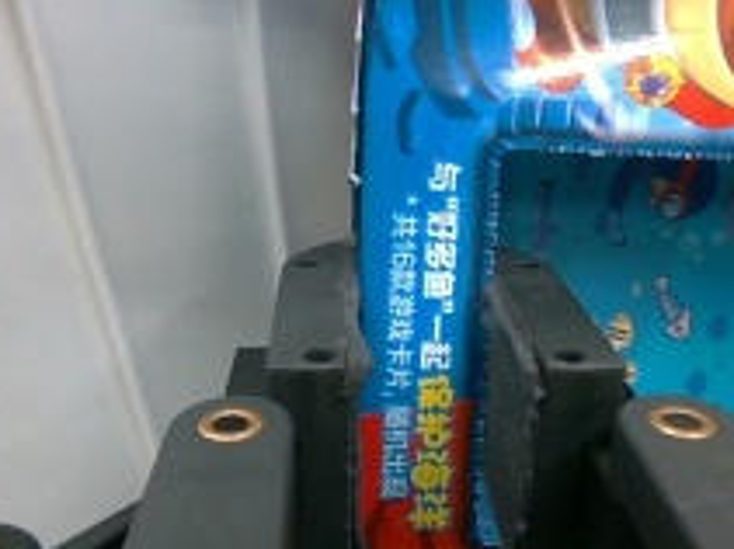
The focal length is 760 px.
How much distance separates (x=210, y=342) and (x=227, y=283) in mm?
10

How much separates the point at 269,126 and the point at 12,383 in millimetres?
53

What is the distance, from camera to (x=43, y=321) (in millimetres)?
96

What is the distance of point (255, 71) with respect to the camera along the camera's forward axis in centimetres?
11.2

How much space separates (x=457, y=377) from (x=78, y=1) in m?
0.061

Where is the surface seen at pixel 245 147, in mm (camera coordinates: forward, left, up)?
(115, 18, 19)

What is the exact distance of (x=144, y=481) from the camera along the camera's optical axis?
115 mm

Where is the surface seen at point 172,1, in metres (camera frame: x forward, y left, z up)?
(0.097, 0.025, 0.034)

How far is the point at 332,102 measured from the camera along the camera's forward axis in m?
0.126

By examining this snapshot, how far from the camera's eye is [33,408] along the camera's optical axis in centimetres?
9.8

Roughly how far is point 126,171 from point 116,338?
24mm

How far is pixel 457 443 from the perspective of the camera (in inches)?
3.54

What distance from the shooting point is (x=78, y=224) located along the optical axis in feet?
0.315

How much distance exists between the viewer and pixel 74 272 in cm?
9.8

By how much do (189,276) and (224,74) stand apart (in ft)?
0.097

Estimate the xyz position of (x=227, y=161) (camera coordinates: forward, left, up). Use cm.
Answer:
(11.3, 2.1, 1.7)

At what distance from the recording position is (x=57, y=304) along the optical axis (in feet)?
0.317
